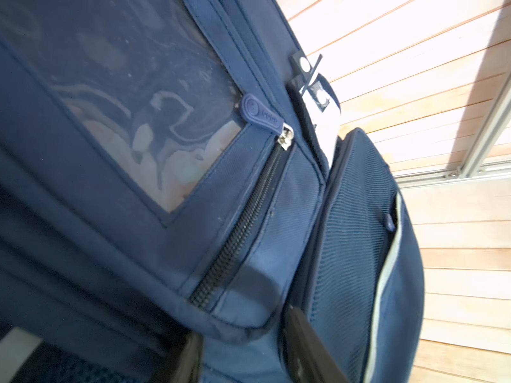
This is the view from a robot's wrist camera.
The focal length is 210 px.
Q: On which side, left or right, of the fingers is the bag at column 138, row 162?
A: Left!
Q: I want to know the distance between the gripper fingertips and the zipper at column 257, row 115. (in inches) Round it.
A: About 4 in.
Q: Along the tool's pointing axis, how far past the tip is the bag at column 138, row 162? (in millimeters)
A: Estimated 12 mm.
